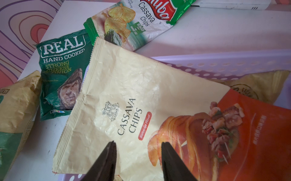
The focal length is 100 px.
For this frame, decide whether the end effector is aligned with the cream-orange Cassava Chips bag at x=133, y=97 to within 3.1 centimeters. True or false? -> True
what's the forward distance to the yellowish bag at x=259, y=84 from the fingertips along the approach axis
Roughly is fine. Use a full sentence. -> The fingertips would draw even with the yellowish bag at x=259, y=84 after a forward move of 6 centimeters.
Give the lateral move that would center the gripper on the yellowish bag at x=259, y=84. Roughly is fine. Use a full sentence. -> The horizontal offset in the image from the tool tip to the yellowish bag at x=259, y=84 is 15 centimeters right.
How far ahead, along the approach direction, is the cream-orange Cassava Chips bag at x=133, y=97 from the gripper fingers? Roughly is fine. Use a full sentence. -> The remaining forward travel before the fingers are even with the cream-orange Cassava Chips bag at x=133, y=97 is 8 centimeters.
